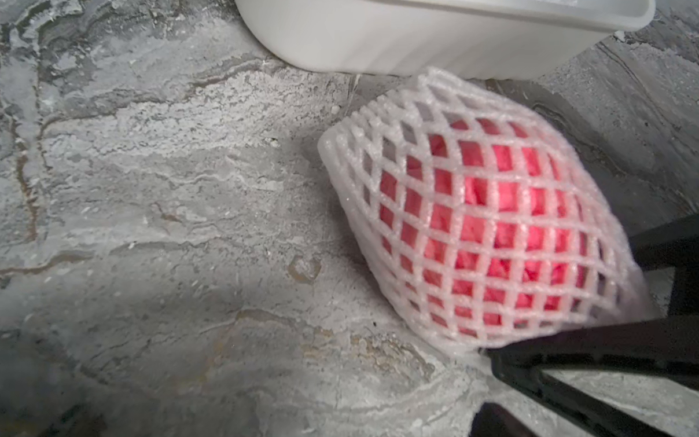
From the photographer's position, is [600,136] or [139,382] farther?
[600,136]

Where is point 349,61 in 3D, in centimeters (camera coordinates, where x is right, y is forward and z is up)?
(-0.1, 18.1, 6.8)

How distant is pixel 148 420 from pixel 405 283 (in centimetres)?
9.6

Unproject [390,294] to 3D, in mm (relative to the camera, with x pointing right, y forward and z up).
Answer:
(15, 155, -27)

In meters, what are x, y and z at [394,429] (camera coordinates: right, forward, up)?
(0.016, 0.158, -0.077)

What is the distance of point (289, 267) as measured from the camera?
0.156 m

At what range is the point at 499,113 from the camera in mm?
143

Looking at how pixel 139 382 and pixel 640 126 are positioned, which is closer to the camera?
pixel 139 382

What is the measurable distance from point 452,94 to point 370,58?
0.053 metres

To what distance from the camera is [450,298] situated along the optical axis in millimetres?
141

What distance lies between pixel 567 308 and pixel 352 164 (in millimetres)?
86

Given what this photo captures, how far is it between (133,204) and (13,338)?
0.174 ft

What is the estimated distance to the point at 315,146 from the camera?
0.591 feet

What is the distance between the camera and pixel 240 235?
0.149 meters

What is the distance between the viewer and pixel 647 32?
410 millimetres

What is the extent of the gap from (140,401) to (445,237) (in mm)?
110

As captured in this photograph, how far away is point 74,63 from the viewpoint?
135 mm

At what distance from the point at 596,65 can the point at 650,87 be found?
6.8 centimetres

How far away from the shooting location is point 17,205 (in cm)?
11.3

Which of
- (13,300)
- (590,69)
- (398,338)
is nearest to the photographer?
(13,300)

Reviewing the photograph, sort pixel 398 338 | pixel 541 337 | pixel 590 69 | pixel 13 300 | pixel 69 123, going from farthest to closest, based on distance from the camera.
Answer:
1. pixel 590 69
2. pixel 398 338
3. pixel 541 337
4. pixel 69 123
5. pixel 13 300

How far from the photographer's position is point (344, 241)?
173 mm

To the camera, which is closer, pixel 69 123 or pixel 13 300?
pixel 13 300
